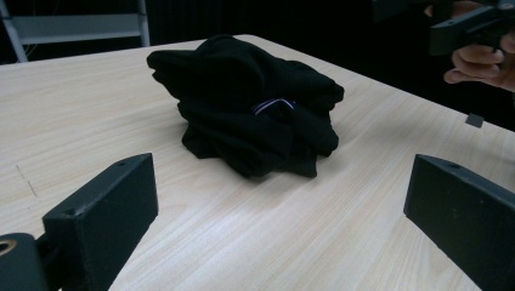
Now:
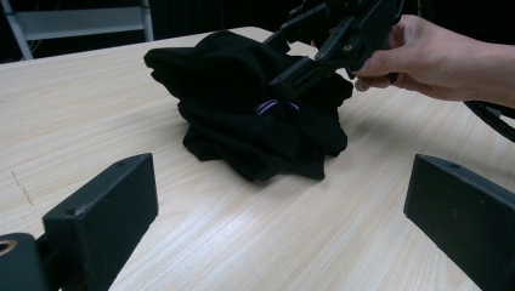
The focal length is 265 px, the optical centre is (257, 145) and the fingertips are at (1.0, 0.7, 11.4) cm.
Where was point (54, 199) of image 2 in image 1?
[57, 192]
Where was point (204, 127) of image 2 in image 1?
[203, 126]
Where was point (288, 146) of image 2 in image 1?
[283, 144]
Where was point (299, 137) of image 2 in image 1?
[293, 136]
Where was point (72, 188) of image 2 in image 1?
[75, 182]
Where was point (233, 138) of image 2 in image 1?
[231, 136]
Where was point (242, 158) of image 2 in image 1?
[238, 155]
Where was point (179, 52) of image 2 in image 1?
[180, 54]
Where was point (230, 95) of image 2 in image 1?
[228, 95]
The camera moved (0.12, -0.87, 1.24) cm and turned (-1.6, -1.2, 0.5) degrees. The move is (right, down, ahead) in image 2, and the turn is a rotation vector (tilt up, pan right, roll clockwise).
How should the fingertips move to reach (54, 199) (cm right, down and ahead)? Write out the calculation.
In image 1: (57, 192)
Lens distortion: small
Without the rotation = (57, 192) rotated by (1.6, 1.2, -0.5) degrees = (67, 185)
Disparity in y = 185 - 199 = -14 px
Pixels from centre = 185 - 145 = 40 px
Depth = (focal length * move down - pixels from centre * move ahead) / disparity = (265 * (-0.87) - 40 * 1.24) / (-14) = (-230.55 - 49.6) / (-14) = -280.15 / (-14) = 20.0 cm
Right of the camera ≈ -15.6 cm
Down from the camera ≈ 4.1 cm
Offset = (right, down, depth) - fingertips = (-15.6, 4.1, 20.0) - (1.0, 0.7, 11.4) = (-16.6, 3.4, 8.6) cm
Is that point where the fingertips would close? no
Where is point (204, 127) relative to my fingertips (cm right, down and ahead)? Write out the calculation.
In image 1: (203, 126)
Lens distortion: small
Without the rotation = (203, 126) rotated by (1.6, 1.2, -0.5) degrees = (208, 119)
Disparity in y = 119 - 127 = -8 px, too small to triangulate
Depth by eye ≈ 23.4 cm
Right of the camera = (x - centre x) * depth / focal length = (204 - 257) * 23.4 / 265 = -4.7 cm
Down from the camera = (y - centre y) * depth / focal length = (127 - 145) * 23.4 / 265 = -1.6 cm
Offset = (right, down, depth) - fingertips = (-4.7, -1.6, 23.4) - (1.0, 0.7, 11.4) = (-5.7, -2.3, 12.0) cm
Is that point where the fingertips would close? no
